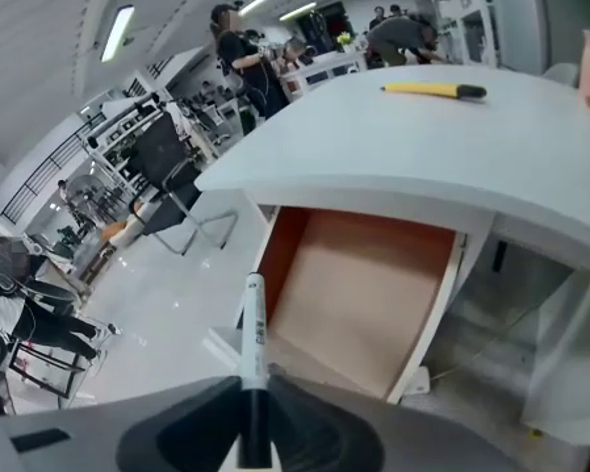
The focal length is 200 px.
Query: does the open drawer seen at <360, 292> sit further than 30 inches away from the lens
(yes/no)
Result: no
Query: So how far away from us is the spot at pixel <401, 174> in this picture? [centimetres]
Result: About 12.8 centimetres from the camera.
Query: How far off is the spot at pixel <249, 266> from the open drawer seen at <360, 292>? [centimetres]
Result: Estimated: 92.9 centimetres.
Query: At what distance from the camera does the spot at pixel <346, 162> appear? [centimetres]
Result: Its depth is about 16.2 centimetres.
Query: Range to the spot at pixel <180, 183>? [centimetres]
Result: The spot at pixel <180, 183> sits about 138.2 centimetres away.
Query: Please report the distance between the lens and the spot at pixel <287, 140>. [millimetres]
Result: Roughly 254 millimetres from the viewpoint.
